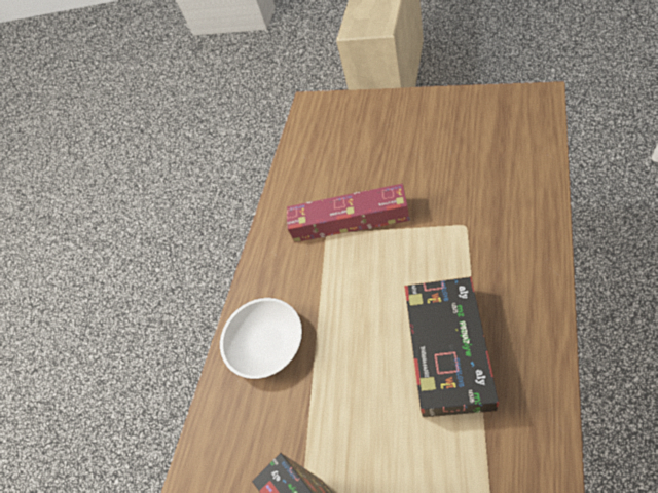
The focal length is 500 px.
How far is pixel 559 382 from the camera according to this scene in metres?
0.619

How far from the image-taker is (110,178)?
79.28 inches

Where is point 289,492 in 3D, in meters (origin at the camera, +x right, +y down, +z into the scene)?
(-0.036, 0.225, 0.457)

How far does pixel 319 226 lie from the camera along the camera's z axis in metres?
0.791

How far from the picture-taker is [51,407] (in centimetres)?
150.9

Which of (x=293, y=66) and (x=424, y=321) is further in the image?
(x=293, y=66)

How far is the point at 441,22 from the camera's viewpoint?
2.075 meters

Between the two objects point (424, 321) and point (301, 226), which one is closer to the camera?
point (424, 321)

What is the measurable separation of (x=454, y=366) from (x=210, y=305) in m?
1.097

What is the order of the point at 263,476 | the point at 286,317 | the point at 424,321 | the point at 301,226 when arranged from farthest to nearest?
the point at 301,226 → the point at 286,317 → the point at 424,321 → the point at 263,476

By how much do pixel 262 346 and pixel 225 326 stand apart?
0.062m

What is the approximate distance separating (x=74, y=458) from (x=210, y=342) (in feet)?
1.576

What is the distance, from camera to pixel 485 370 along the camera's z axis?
606 millimetres

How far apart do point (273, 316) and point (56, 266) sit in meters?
1.403

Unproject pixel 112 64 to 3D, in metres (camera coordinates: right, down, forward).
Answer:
(-1.067, -0.900, 2.471)

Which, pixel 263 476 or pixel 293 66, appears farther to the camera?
pixel 293 66

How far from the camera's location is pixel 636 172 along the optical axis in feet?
4.895

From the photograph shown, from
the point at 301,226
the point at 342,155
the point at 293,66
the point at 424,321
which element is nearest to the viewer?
the point at 424,321

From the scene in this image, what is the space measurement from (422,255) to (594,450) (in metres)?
0.745

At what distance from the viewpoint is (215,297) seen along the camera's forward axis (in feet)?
5.216

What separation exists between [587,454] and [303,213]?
88.0 cm

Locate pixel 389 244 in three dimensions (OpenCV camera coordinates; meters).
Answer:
(0.094, -0.002, 0.780)

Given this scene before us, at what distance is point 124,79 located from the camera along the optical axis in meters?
2.373
